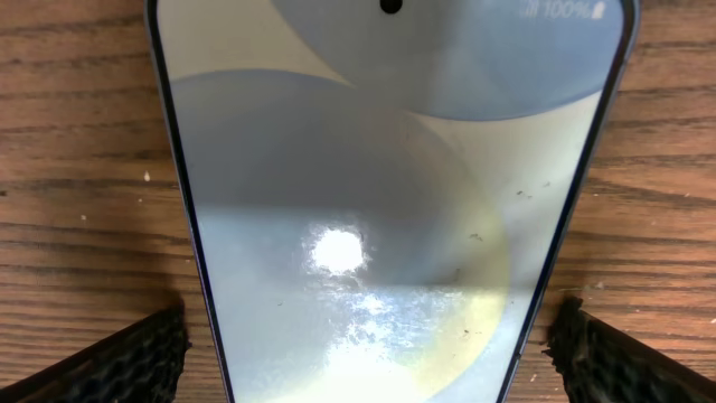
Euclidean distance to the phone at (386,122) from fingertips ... 6 cm
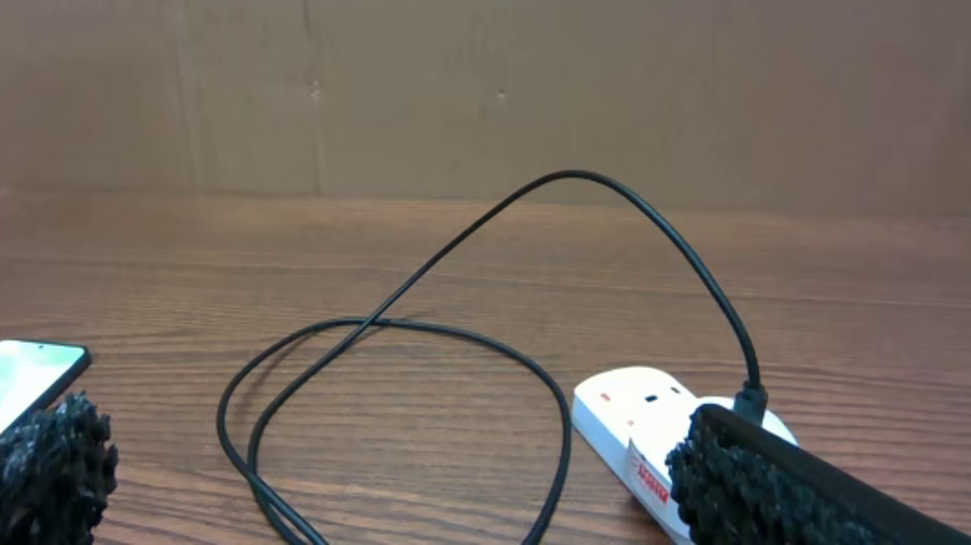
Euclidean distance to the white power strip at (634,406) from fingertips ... 26 cm
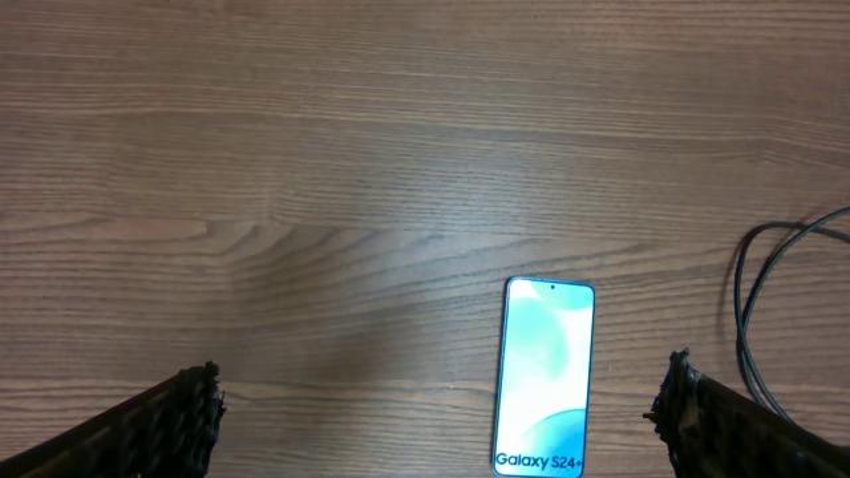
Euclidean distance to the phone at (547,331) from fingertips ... 28 cm
